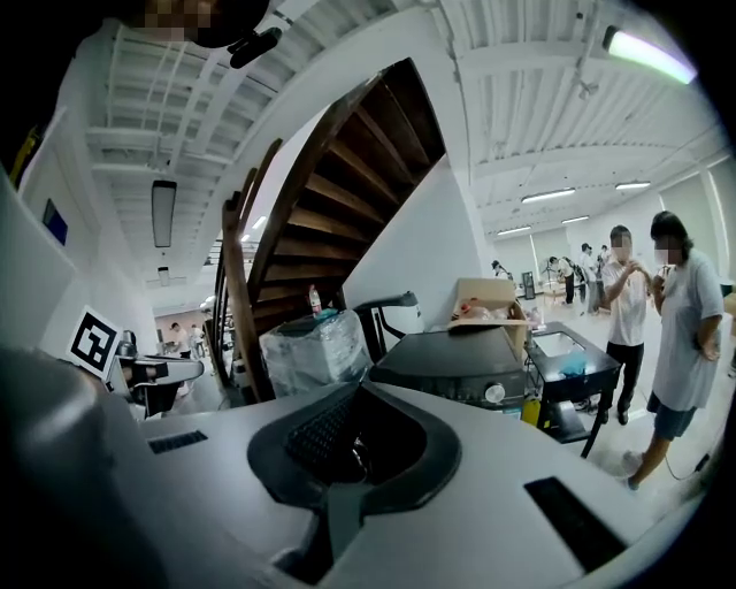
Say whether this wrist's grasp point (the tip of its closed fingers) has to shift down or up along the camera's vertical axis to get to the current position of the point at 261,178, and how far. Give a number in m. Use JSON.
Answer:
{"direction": "up", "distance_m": 0.873}

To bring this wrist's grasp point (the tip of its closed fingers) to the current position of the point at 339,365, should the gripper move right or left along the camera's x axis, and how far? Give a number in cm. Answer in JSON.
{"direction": "left", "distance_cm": 14.3}

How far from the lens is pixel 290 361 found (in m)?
0.96

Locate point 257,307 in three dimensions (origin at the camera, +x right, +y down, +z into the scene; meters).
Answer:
(-1.113, 0.130, 1.603)

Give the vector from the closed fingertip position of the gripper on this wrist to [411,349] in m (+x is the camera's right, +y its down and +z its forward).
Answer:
(0.238, 0.227, 0.755)

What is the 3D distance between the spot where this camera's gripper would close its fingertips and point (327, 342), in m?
0.87

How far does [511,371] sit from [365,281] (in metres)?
1.87

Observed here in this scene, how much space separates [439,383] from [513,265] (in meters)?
6.18

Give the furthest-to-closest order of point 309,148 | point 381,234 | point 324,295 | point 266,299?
point 324,295
point 381,234
point 266,299
point 309,148

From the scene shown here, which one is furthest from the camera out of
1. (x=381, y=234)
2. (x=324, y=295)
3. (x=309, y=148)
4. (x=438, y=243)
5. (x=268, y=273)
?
(x=324, y=295)

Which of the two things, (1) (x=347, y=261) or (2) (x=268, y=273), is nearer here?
(2) (x=268, y=273)

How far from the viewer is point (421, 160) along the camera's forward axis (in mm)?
1454

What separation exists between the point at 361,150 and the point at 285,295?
1473 mm

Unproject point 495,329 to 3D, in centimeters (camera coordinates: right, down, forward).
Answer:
(68.6, 18.5, 79.5)

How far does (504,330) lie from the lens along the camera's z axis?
74.1 centimetres

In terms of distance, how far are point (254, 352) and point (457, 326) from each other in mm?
1618

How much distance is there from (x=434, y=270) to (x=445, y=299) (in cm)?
33.7

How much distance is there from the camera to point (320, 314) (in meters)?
1.11

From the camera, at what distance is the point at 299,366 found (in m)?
0.94

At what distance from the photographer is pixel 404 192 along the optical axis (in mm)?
1723

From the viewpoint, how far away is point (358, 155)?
1.13 m

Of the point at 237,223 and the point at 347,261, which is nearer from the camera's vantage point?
the point at 237,223

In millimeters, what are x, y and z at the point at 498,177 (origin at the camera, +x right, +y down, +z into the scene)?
(2104, -1867, 2057)

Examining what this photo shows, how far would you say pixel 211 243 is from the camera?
1848 mm

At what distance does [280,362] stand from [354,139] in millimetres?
1565

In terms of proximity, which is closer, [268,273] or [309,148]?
[309,148]

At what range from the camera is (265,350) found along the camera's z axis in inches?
41.36
